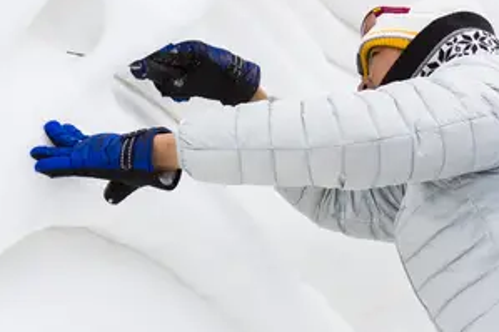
**Compute the depth of the quilted jacket sleeve located at (371, 132) in camera coordinates. In cm, please.**
256 cm.

**What's the physical length of the blue glove located at (104, 159) (cm)?**
23 cm.

**open gripper how much for the blue glove located at (104, 159) (cm)?**
10 cm.

